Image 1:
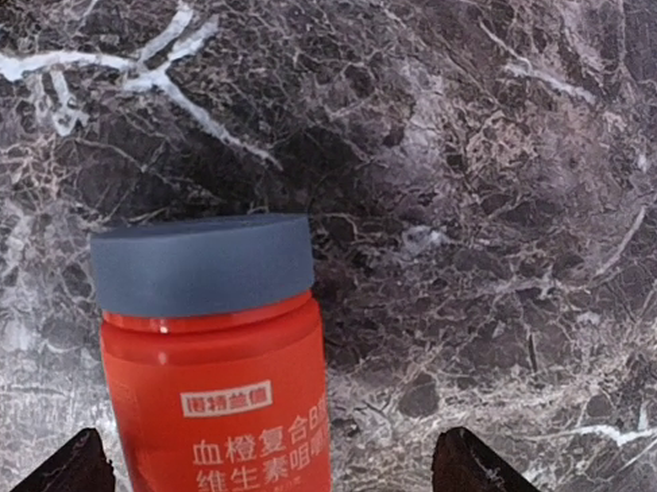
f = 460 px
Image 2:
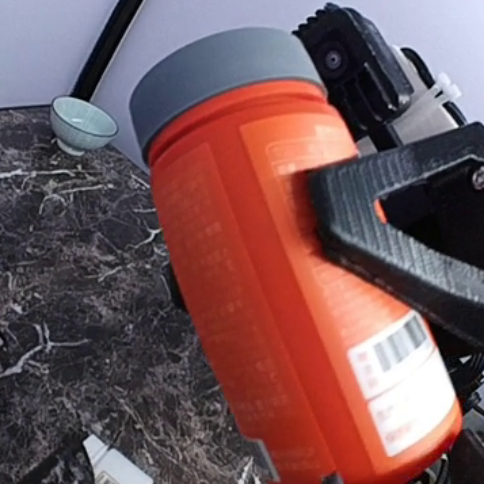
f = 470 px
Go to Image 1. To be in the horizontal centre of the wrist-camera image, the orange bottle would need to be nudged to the right.
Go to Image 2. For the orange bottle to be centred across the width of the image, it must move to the left.
